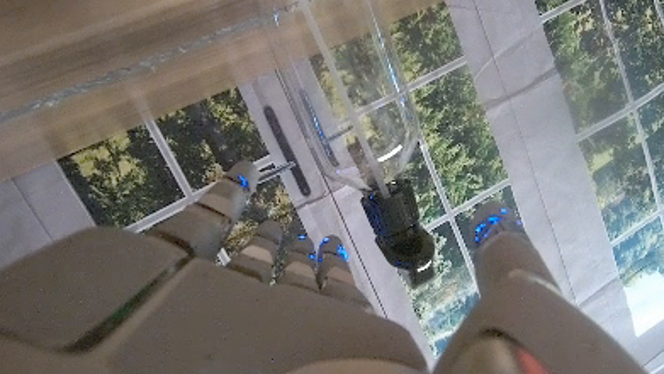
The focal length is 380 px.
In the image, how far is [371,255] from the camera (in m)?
0.58

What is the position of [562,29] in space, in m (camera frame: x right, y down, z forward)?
(0.383, -0.239, 0.602)

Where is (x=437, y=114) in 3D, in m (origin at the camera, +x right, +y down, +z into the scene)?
(0.164, -0.102, 0.572)

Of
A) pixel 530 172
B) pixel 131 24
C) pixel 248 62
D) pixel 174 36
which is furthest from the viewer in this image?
pixel 530 172

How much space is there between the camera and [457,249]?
600 millimetres

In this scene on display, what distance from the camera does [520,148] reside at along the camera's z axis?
60.2 cm

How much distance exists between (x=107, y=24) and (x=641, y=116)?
0.80 metres

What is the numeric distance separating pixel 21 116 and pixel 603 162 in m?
0.77

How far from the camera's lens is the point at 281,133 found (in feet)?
1.74

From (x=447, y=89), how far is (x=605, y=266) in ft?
1.41

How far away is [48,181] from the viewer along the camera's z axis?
494 mm

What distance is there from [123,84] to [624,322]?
2.815ft

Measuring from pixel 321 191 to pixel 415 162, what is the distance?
0.493 feet

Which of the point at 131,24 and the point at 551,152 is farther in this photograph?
the point at 551,152

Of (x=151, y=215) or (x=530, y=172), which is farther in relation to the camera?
(x=530, y=172)

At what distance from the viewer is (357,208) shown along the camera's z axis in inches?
22.17

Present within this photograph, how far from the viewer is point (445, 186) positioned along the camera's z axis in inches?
23.10

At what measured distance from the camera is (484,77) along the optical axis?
22.88 inches

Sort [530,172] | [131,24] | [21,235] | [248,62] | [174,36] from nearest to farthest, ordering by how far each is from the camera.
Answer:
[131,24] < [174,36] < [248,62] < [21,235] < [530,172]

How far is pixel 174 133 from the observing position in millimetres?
509

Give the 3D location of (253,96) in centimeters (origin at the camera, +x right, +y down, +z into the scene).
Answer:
(-10.1, -11.2, 52.0)

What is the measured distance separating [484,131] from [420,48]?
159mm

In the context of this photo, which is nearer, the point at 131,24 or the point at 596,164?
the point at 131,24
